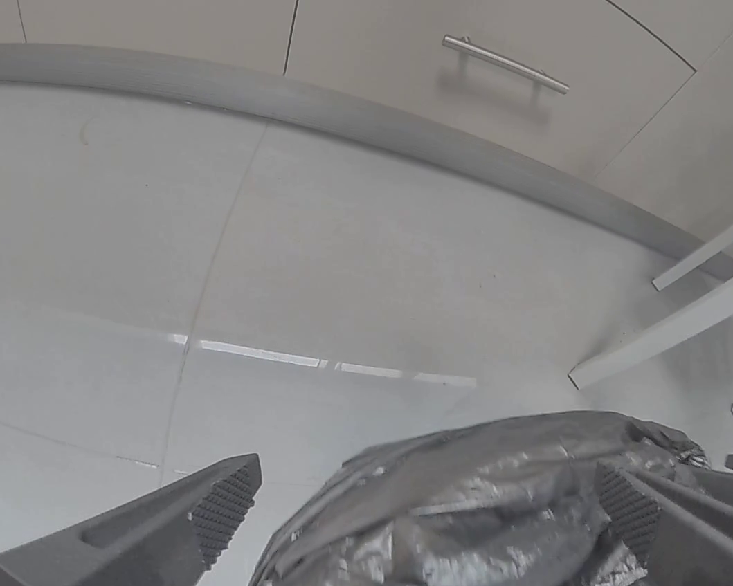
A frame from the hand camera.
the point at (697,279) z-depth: 0.660 m
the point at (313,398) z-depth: 0.337 m
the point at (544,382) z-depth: 0.408 m
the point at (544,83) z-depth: 0.326 m
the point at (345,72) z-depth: 0.373 m
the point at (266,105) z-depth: 0.481 m
